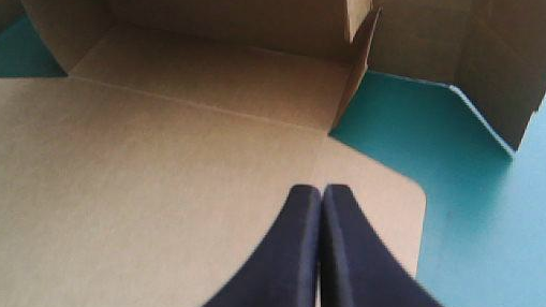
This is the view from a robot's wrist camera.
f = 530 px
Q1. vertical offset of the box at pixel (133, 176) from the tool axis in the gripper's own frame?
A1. Move the gripper 15.5 cm down.

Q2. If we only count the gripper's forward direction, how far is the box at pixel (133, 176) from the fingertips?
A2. 28.0 cm ahead.

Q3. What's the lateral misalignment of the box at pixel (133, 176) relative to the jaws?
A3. Probably 15.1 cm to the left.

